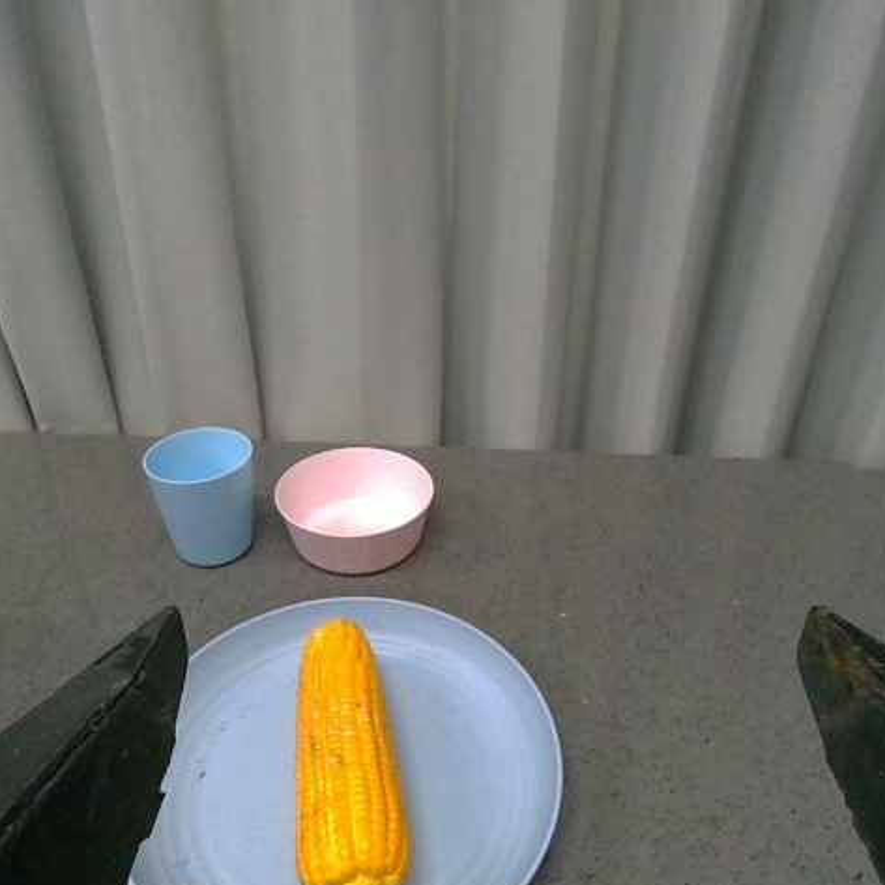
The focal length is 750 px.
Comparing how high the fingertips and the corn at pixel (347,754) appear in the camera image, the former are higher.
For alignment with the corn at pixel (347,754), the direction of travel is left.
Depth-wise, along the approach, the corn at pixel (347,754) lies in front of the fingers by 16.0 centimeters.
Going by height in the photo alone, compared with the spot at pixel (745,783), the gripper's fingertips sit higher.
